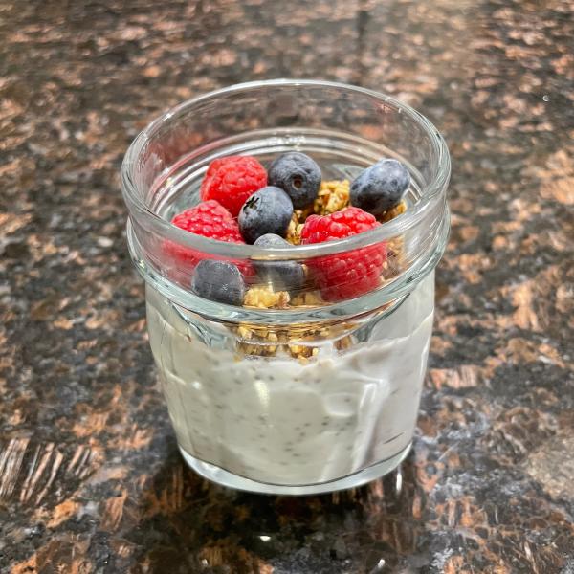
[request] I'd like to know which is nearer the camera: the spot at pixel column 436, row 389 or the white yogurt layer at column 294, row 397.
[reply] Looks like the white yogurt layer at column 294, row 397.
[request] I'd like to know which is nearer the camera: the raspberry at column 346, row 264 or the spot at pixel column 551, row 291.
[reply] Looks like the raspberry at column 346, row 264.
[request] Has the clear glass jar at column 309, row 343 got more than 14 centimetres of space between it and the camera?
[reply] yep
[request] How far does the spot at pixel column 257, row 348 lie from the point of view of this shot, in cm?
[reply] Roughly 28.4 centimetres from the viewpoint.
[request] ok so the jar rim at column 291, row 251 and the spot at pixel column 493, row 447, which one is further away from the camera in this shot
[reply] The spot at pixel column 493, row 447 is further.
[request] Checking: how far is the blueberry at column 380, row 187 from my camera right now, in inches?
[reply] Around 11.8 inches.
